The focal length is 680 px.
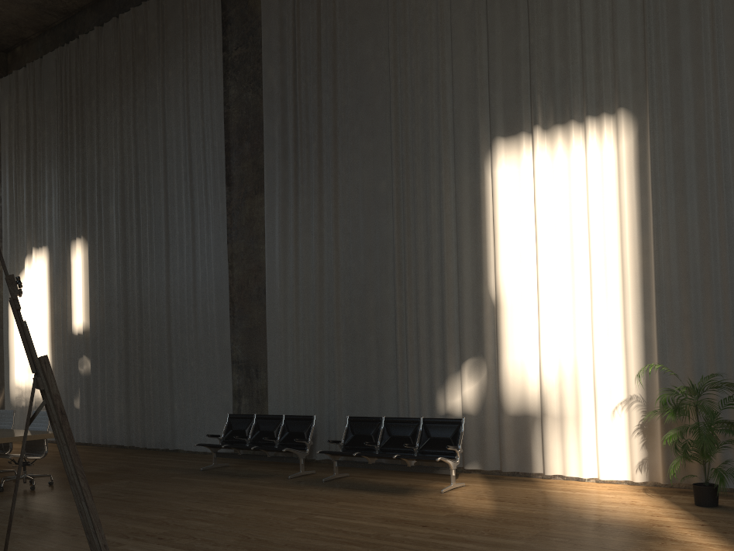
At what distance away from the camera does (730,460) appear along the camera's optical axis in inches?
282

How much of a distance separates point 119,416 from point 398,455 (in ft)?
25.1

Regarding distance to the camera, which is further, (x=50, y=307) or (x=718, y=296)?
(x=50, y=307)

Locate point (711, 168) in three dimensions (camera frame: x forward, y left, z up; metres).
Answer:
(7.65, -3.77, 1.16)

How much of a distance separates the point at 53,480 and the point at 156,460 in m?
2.18

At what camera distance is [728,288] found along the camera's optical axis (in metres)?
7.36

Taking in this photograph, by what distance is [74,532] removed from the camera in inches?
243

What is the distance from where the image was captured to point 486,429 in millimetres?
8814

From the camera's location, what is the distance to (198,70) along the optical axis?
1286 centimetres

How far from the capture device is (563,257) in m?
8.51

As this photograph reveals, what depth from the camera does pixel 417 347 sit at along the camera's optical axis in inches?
378

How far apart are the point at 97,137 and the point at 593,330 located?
1102 cm

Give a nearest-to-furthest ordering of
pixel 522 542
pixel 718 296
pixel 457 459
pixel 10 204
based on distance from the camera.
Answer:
pixel 522 542
pixel 718 296
pixel 457 459
pixel 10 204

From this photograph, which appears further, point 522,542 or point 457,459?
point 457,459

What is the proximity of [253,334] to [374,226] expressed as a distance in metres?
3.09

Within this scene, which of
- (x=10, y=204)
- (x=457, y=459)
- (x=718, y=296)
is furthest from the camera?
(x=10, y=204)

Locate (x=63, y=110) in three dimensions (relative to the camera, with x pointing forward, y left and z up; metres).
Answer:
(15.34, 6.55, 3.52)

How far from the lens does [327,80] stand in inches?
436

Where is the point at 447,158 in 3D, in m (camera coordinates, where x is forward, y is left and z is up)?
(9.65, -1.11, 1.59)

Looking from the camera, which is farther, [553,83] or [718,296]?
[553,83]

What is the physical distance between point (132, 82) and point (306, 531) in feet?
35.5

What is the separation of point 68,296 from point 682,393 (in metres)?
12.5

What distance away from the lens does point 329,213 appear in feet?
35.4
